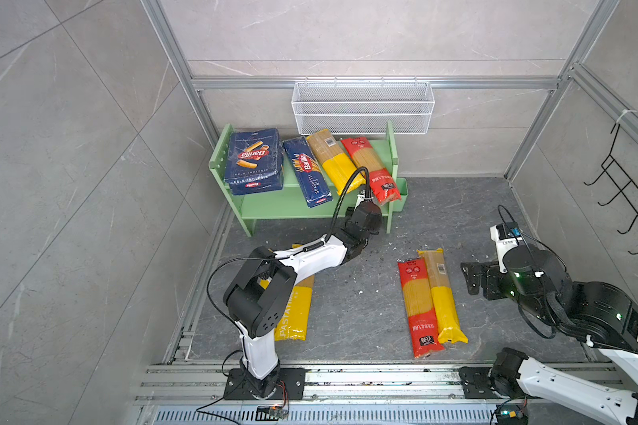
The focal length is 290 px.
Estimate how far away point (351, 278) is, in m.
0.940
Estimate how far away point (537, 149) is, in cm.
109.8
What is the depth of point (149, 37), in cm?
78.4
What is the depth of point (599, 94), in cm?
78.6
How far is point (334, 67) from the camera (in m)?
0.905
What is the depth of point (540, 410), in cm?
71.7
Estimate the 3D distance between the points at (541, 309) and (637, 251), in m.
0.461
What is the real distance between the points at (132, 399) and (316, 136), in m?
0.850
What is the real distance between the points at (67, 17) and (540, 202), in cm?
140.5
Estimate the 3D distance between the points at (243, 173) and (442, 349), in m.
0.710
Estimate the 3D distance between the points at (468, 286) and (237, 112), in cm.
92.6
